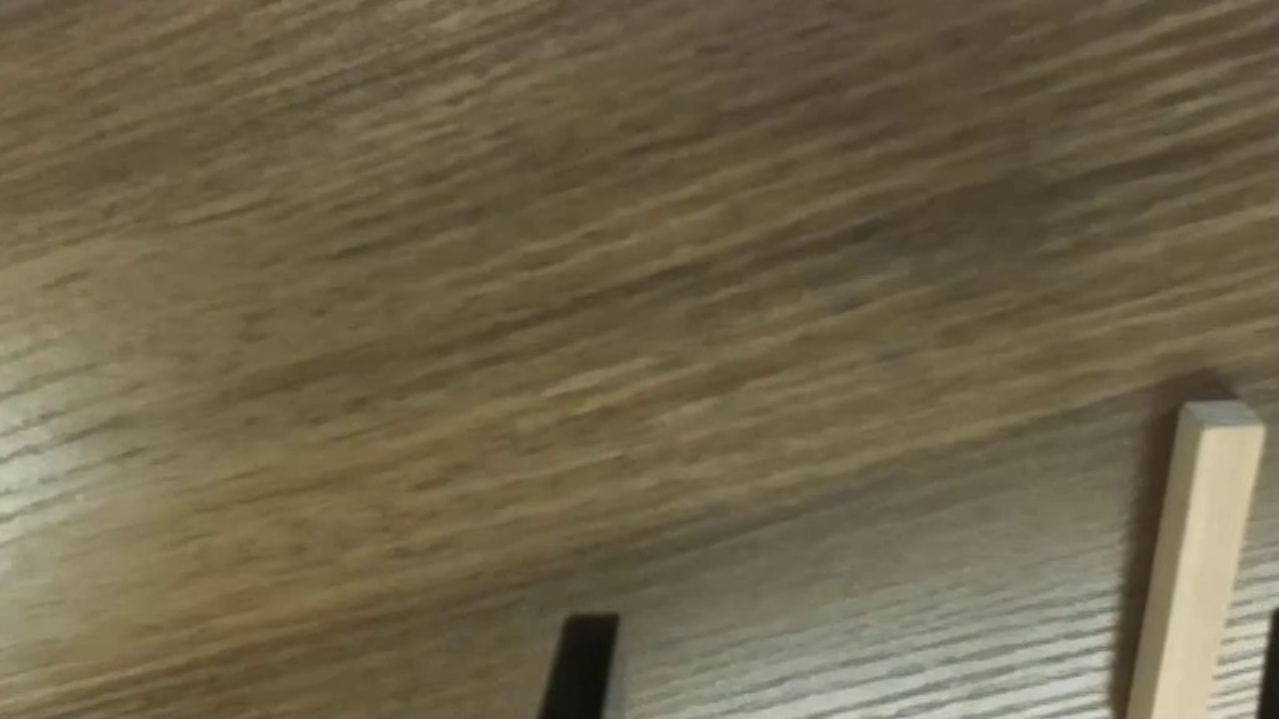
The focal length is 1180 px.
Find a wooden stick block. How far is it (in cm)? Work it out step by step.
Location: (1216, 458)
Edges: (1152, 579), (1231, 594)
Size in pixels = sqrt((1231 - 1152)^2 + (594 - 579)^2) = 80 px
Physical size: about 1.3 cm
Depth = focal length * physical size / size in pixels = 1180 * 1.3 / 80 = 19.2 cm
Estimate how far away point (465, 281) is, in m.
0.178
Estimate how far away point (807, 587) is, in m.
0.207
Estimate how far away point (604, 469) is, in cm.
19.4
